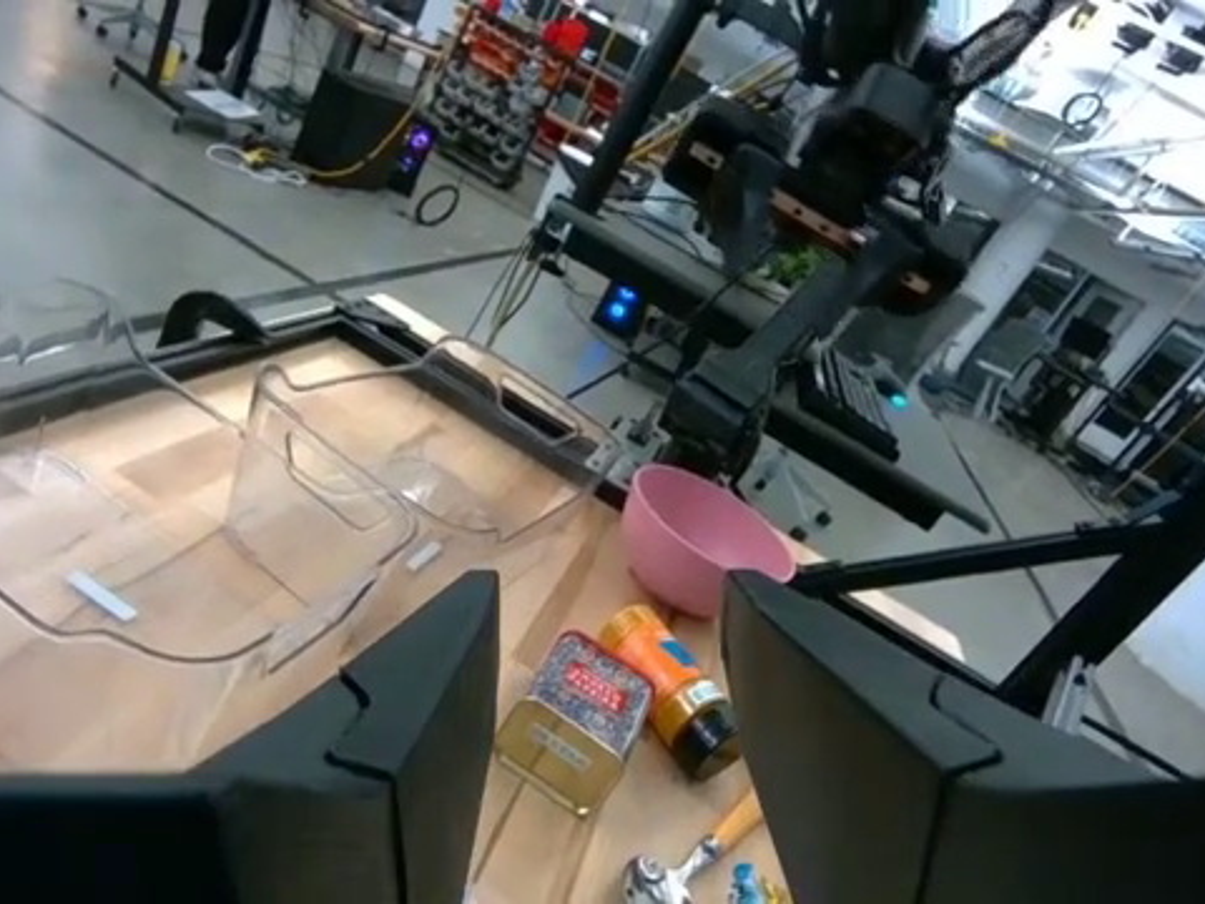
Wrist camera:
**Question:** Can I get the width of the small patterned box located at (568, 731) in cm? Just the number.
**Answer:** 5.9

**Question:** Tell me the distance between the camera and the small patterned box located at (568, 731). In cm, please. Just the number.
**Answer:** 41.8

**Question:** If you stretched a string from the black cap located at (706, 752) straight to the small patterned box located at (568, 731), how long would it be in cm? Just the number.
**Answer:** 11.3

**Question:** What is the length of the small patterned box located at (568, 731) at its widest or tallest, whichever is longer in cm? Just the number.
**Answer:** 8.7

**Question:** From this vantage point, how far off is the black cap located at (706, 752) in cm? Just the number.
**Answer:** 48.4

